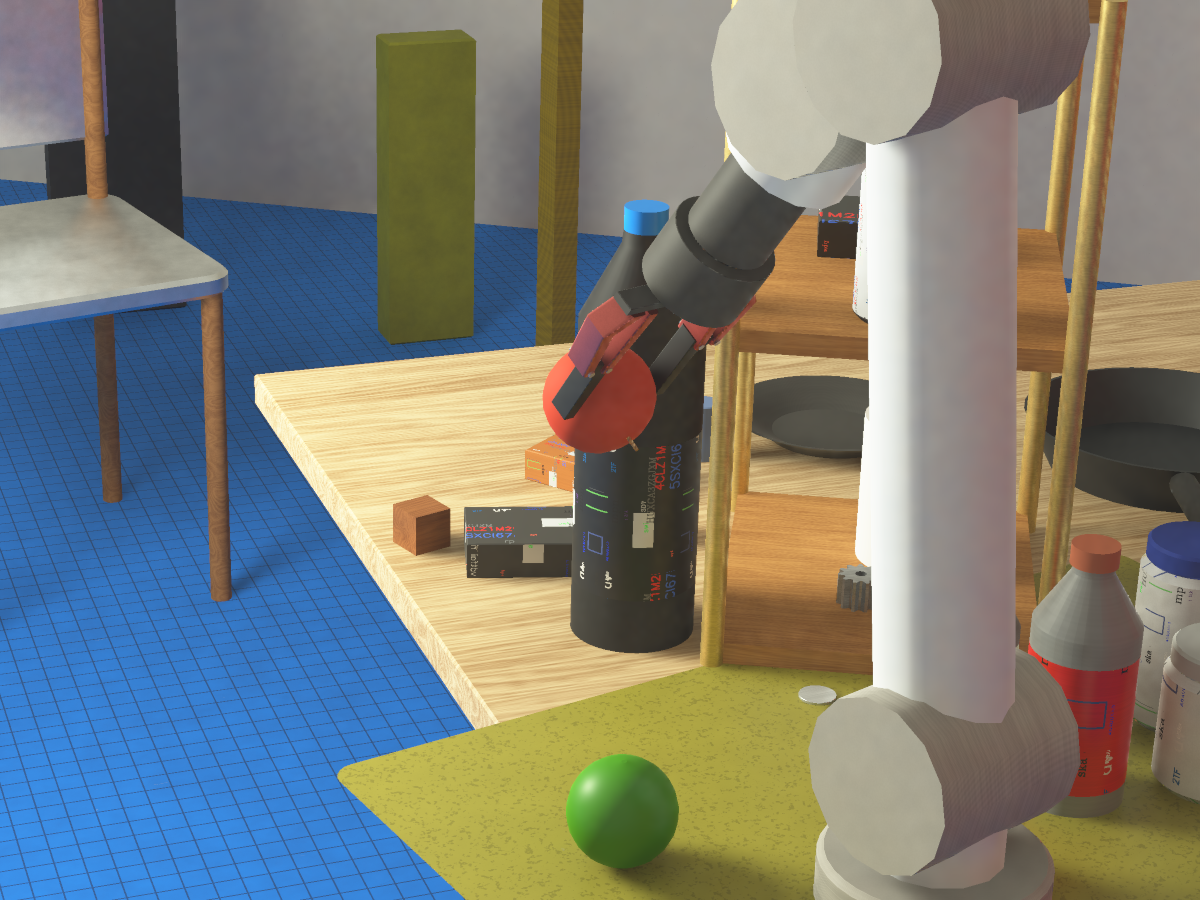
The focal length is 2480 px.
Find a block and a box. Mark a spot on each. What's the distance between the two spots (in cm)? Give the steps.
Block: pixel (421, 525), depth ≈ 186.5 cm
Box: pixel (518, 541), depth ≈ 183.3 cm
Difference in the image plane ≈ 7.5 cm
Depth difference = 186.5 − 183.3 = 3.2 cm
Total distance = √(difference in the image plane² + depth difference²) = √(7.5² + 3.2²) = 8.2 cm
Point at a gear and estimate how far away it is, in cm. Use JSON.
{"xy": [855, 588], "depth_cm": 175.9}
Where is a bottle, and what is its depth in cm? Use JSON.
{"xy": [1093, 668], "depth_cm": 149.9}
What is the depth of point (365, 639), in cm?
323.4
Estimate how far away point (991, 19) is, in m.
1.234
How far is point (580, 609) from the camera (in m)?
1.741
